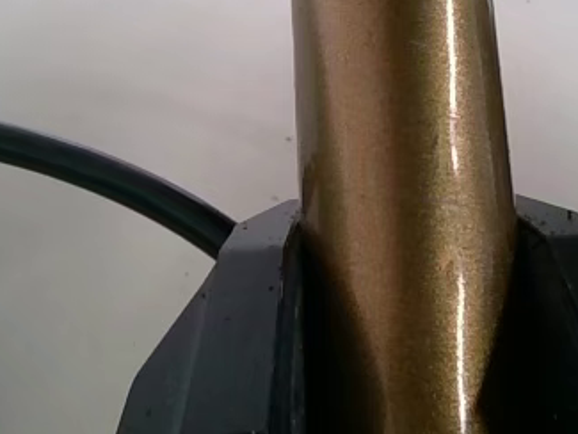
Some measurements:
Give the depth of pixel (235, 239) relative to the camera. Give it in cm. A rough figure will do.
around 8 centimeters
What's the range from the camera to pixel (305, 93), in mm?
around 84 millimeters
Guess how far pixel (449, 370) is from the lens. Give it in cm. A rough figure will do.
around 7 centimeters
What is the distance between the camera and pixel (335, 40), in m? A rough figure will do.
around 0.08 meters
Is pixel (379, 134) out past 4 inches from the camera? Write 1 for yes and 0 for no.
0
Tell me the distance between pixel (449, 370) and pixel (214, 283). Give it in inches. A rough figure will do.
around 1 inch
